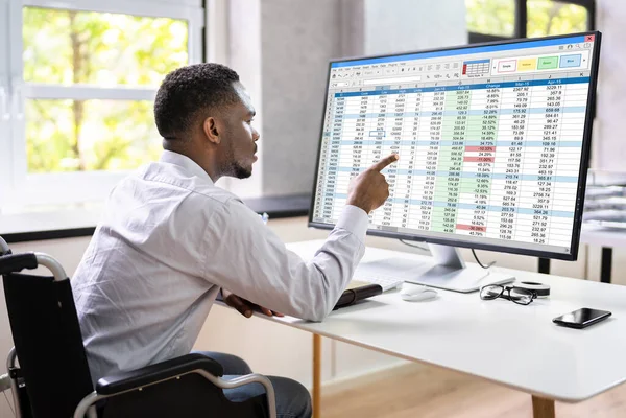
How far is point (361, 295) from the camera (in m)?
1.539
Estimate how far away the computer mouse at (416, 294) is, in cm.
156.4
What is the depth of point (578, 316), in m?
1.370
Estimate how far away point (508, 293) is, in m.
1.573
